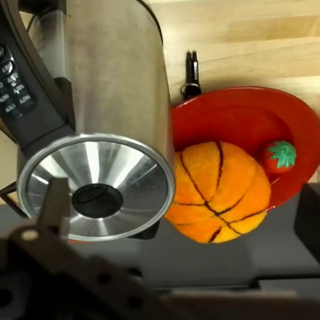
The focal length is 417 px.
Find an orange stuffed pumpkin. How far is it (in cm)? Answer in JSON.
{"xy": [215, 189], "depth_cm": 50.2}
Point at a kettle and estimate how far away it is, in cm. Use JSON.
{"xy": [115, 69], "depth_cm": 32.0}
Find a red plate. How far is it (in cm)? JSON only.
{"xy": [238, 110], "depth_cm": 53.3}
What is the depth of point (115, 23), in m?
0.37
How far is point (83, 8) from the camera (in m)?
0.39
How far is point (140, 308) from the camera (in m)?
0.08
